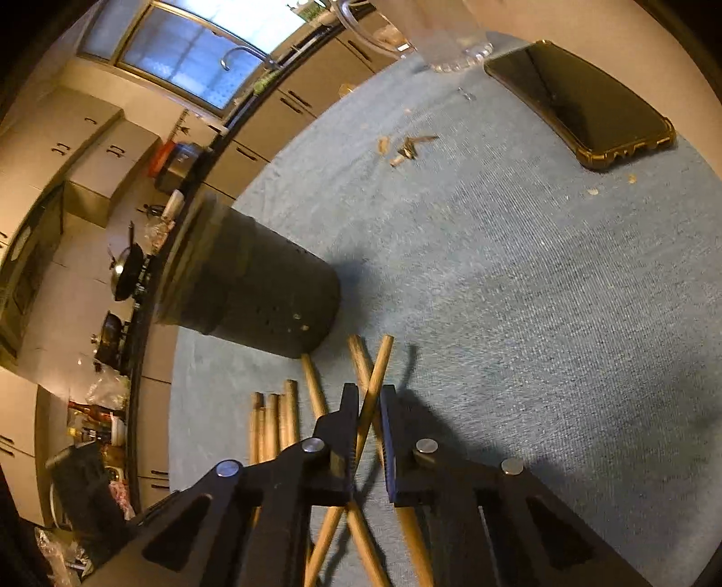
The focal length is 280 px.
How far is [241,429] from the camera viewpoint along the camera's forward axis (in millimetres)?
208

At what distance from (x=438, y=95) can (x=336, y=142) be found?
125mm

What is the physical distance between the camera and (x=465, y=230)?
13.0 centimetres

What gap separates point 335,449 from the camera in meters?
0.082

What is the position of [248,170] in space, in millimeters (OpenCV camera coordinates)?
(-640, -817, 1266)

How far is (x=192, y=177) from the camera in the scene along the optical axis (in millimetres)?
1203

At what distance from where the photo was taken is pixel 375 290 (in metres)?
0.157

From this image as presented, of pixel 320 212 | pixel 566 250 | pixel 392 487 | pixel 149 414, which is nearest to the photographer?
pixel 392 487

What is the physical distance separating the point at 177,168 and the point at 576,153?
5.594 ft

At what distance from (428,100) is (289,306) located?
0.211 m

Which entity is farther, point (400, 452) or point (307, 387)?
point (307, 387)

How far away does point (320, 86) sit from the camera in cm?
90.4

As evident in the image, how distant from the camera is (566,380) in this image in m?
0.081

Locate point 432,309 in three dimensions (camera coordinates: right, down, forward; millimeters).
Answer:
(32, -5, 130)

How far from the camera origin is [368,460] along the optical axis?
0.126 m

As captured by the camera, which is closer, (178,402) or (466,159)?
(466,159)

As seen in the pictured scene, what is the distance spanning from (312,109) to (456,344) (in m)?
1.365
